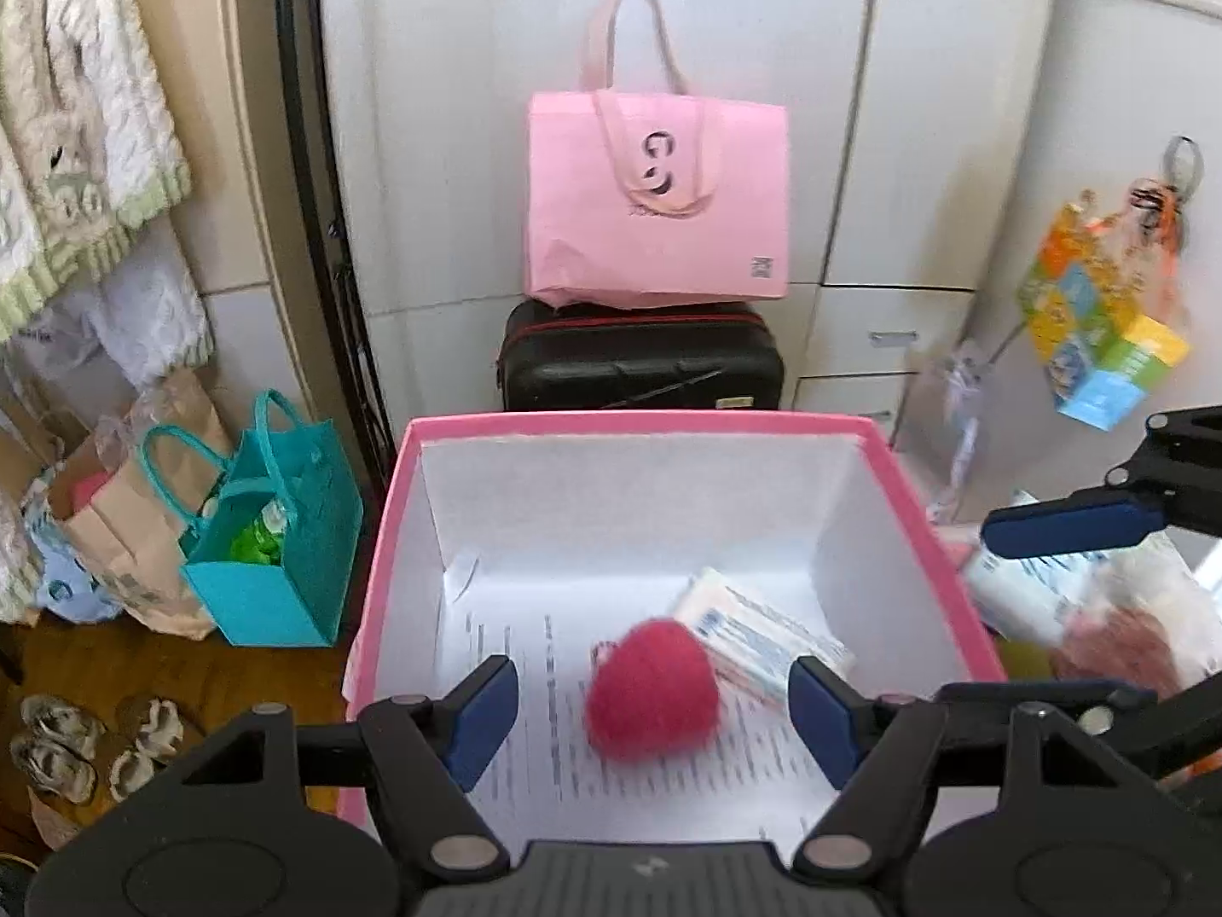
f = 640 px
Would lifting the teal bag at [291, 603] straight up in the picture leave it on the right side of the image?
no
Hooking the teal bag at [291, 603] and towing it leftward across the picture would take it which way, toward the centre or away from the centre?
away from the centre
